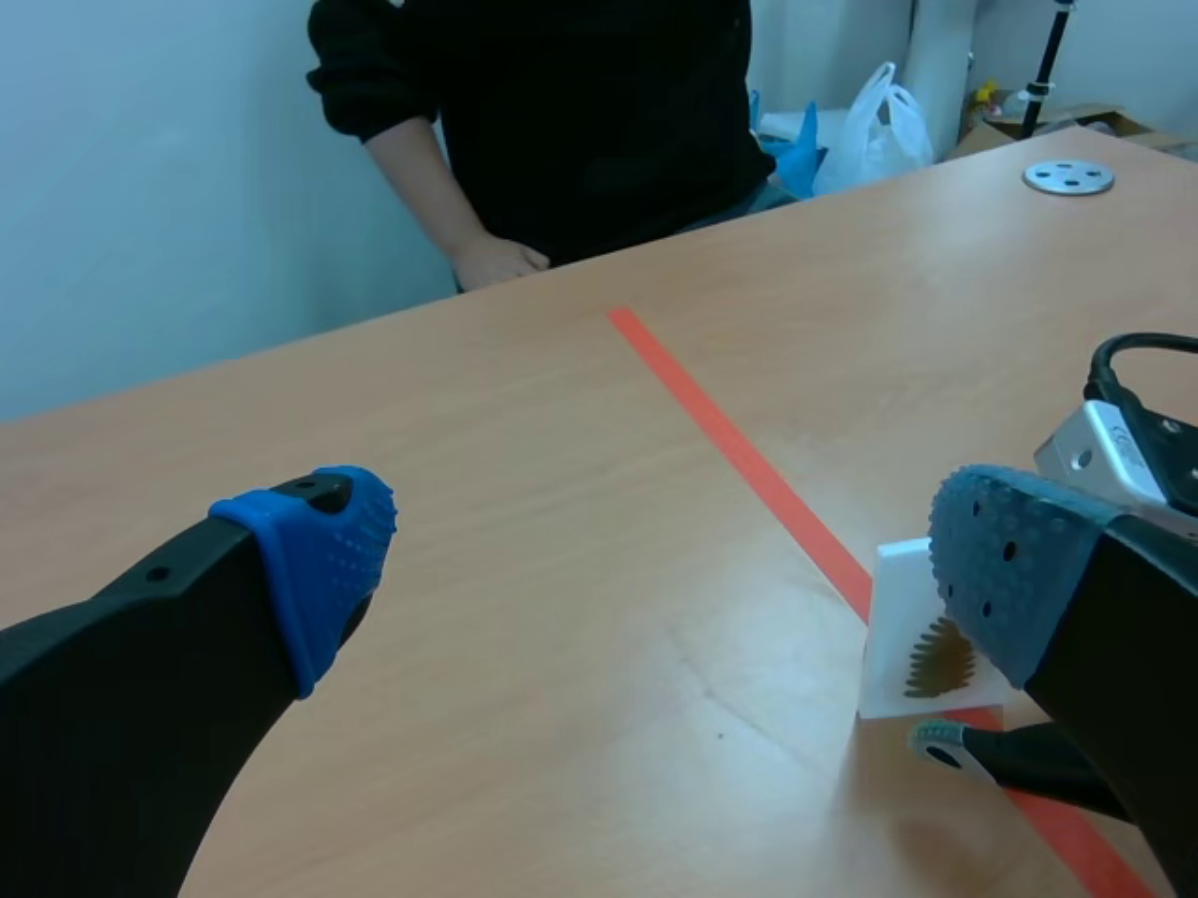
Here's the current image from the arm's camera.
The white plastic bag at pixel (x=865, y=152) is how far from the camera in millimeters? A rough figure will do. 1916 mm
